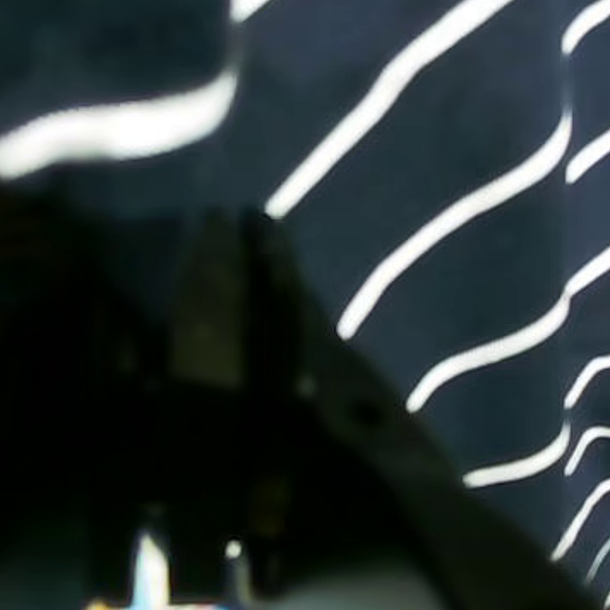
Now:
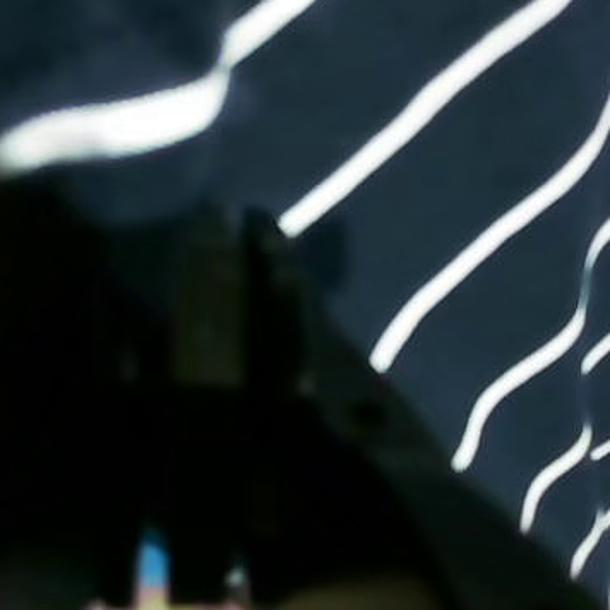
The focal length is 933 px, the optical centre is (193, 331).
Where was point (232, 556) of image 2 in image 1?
on the gripper
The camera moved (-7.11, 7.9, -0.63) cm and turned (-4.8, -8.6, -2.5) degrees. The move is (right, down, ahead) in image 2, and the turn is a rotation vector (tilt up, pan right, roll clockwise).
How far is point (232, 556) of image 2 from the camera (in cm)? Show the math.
Match in image 1: it moves with the camera, so can't triangulate
Depth ≈ 10.0 cm
